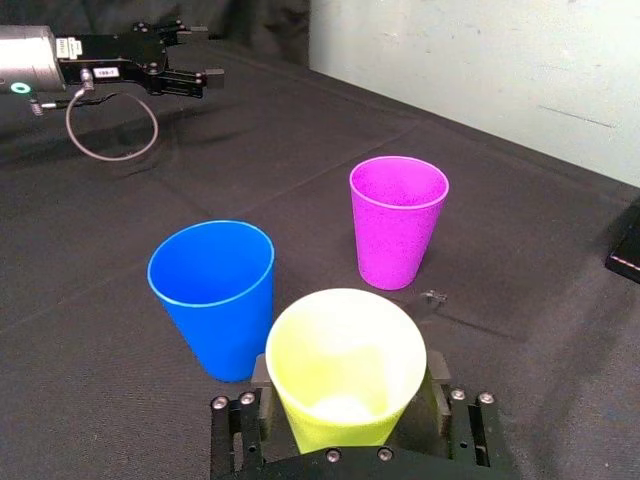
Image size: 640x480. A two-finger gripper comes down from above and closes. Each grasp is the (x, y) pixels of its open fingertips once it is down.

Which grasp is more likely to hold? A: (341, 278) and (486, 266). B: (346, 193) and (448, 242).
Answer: B

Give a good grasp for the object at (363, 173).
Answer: [[333, 208], [456, 223]]

